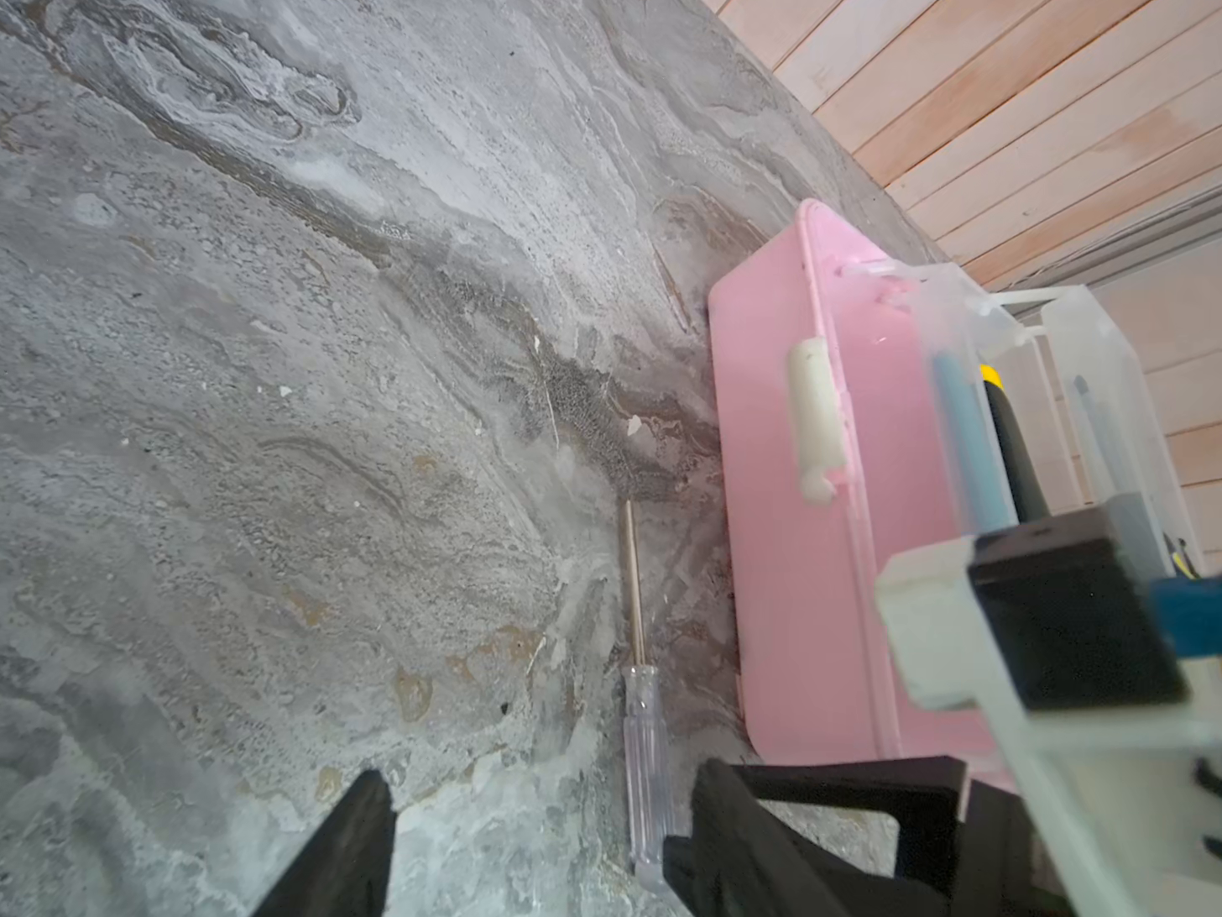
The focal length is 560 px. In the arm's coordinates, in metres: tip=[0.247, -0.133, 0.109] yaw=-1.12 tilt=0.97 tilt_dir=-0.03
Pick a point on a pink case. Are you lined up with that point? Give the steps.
Pink case: at (829, 707)
Where the gripper would land if lowered straight down: (353, 758)
Offset right in the image ≈ 0.181 m
Offset up in the image ≈ 0.010 m
Image right, in the arm's axes = (cos(yaw), sin(yaw)) = (cos(-1.12), sin(-1.12)) = (0.436, -0.900)
Image up, in the arm's axes = (-sin(yaw), cos(yaw)) = (0.900, 0.436)
Move = offset right × image right + offset up × image up = 0.181 × (0.436, -0.900) + 0.010 × (0.900, 0.436) = (0.088, -0.159) m
Target = tip + move = (0.247, -0.133) + (0.088, -0.159) = (0.335, -0.292) m
Distance to move = √(0.088² + (-0.159)²) = 0.182 m
Lined up (within 0.02 m)? 0.182 ≥ 0.02, so no
